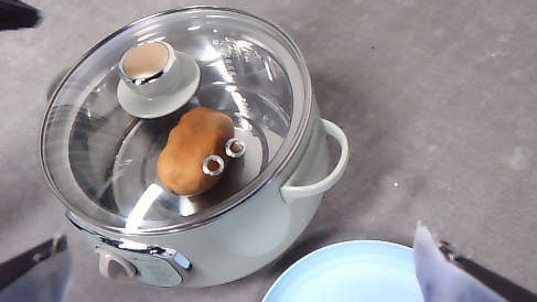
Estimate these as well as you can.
to reach the handle at [290, 192] do the jaws go right? Yes or no?
Answer: Yes
Can you tell me the distance from the gripper's fingers to the potato? Round it.
Answer: 13 inches
Distance from the jaw tips to the handle at [290, 192] along the approach axis? Round it.
Answer: 9 inches
